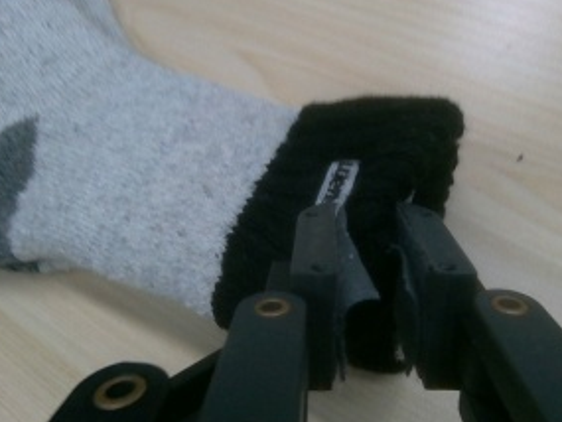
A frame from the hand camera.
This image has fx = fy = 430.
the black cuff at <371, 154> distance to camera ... 0.125 m
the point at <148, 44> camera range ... 0.230 m
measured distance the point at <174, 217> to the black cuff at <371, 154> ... 0.064 m
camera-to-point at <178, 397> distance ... 0.063 m
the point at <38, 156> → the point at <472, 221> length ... 0.167 m
